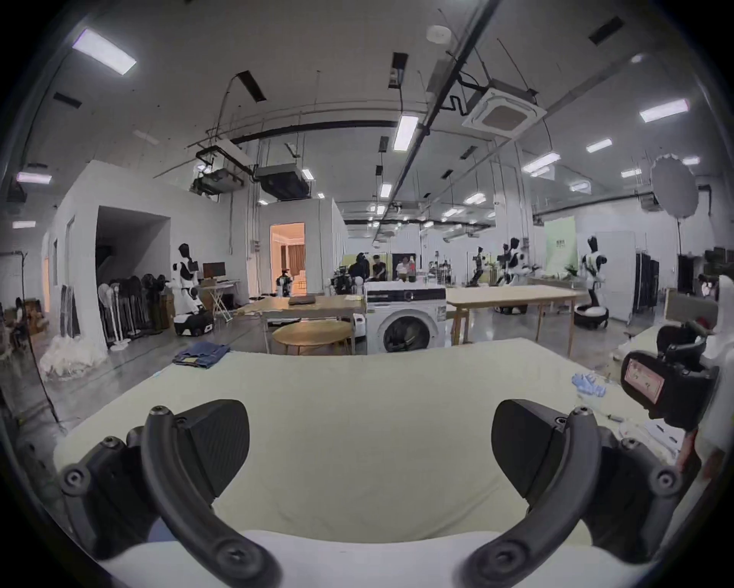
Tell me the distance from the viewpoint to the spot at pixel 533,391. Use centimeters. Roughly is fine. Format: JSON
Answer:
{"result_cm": 58}
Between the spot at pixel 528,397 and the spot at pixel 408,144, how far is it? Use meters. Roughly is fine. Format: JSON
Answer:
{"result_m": 4.47}
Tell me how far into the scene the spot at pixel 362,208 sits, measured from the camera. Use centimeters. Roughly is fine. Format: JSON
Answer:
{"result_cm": 804}
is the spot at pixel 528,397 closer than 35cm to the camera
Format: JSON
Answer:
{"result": false}
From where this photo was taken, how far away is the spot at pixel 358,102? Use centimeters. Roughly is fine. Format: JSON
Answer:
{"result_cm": 353}
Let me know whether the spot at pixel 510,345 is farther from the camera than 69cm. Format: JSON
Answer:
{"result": true}
